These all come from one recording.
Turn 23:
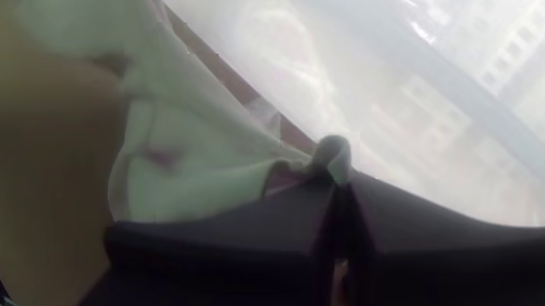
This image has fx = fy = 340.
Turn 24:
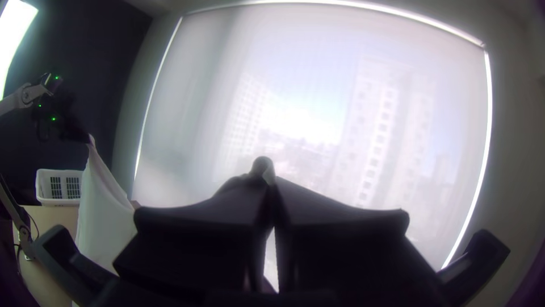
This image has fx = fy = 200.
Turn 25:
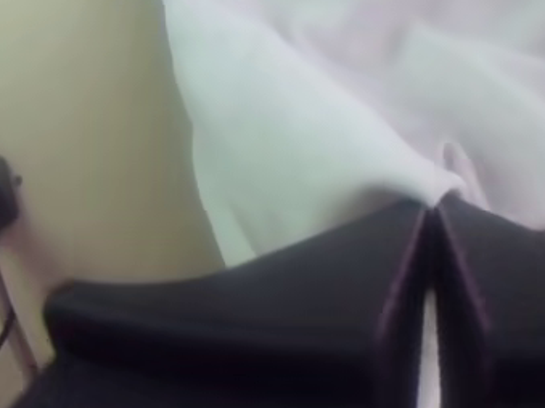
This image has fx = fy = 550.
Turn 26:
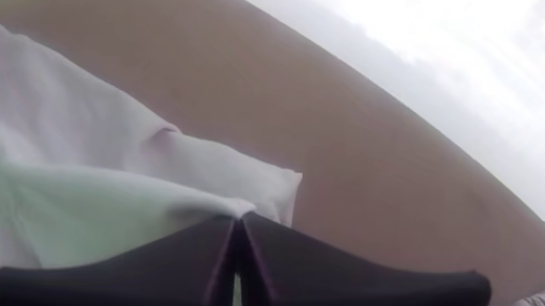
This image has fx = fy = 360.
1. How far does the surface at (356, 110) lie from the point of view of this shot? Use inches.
13.8
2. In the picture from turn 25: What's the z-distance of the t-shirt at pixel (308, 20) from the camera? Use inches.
10.0
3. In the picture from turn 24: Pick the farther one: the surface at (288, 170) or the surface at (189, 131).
surface at (189, 131)
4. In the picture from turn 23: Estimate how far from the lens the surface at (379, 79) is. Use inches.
29.0
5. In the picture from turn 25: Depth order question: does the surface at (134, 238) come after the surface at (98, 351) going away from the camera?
yes
